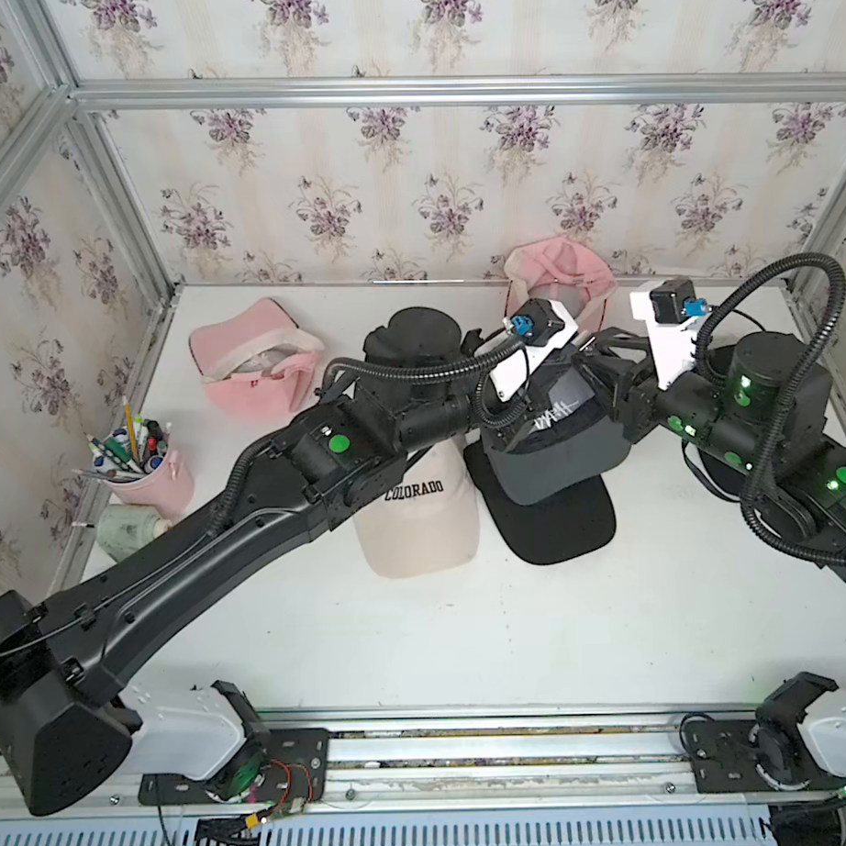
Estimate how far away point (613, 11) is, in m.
0.928
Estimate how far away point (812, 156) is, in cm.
108.9
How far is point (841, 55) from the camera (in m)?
0.962
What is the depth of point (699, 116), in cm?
104.9
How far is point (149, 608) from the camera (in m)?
0.419
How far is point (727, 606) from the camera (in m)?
0.865
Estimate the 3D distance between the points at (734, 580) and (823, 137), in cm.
69.6
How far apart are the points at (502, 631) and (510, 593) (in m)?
0.050
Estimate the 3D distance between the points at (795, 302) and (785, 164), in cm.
29.2
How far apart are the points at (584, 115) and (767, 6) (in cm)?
28.2
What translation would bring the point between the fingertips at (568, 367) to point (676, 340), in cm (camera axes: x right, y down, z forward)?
8.0, -2.5, -8.3
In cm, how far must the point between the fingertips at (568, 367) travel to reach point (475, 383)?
12.5
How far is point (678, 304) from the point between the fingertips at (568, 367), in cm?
13.9
